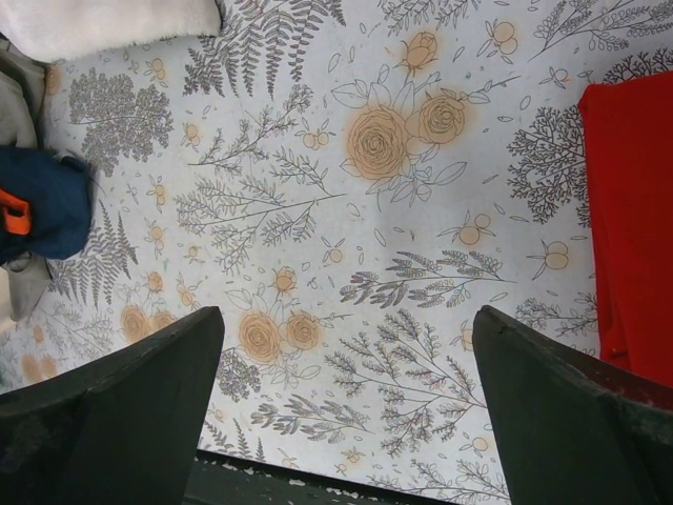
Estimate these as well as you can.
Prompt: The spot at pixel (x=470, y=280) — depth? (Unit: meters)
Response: Relative to the camera, the spot at pixel (x=470, y=280) sits at a depth of 0.261 meters.

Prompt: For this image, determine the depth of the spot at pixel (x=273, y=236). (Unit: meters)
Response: The distance between the lens and the spot at pixel (x=273, y=236) is 0.326 meters.

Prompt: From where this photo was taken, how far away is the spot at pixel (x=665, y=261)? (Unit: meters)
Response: The image puts the spot at pixel (x=665, y=261) at a depth of 0.188 meters.

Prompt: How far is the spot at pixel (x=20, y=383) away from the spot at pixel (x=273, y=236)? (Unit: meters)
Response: distance from the spot at pixel (x=20, y=383) to the spot at pixel (x=273, y=236) is roughly 0.445 meters

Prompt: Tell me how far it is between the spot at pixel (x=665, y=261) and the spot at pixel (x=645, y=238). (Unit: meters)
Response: The segment joining the spot at pixel (x=665, y=261) and the spot at pixel (x=645, y=238) has a length of 0.012 meters.

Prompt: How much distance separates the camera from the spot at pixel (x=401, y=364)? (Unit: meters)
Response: From where the picture was taken, the spot at pixel (x=401, y=364) is about 0.293 meters away.

